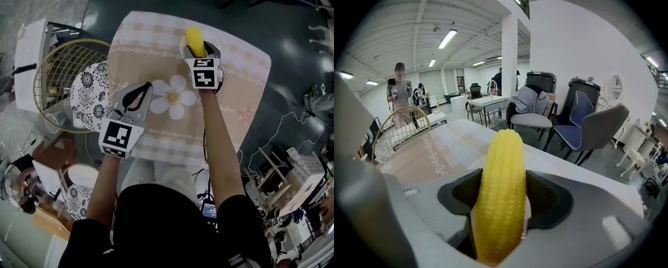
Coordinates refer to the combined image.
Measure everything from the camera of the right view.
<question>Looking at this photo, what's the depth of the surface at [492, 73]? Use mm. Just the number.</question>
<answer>4414</answer>
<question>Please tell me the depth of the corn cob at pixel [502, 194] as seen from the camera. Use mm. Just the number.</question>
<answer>63</answer>
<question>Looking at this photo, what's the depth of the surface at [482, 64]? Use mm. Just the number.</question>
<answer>4242</answer>
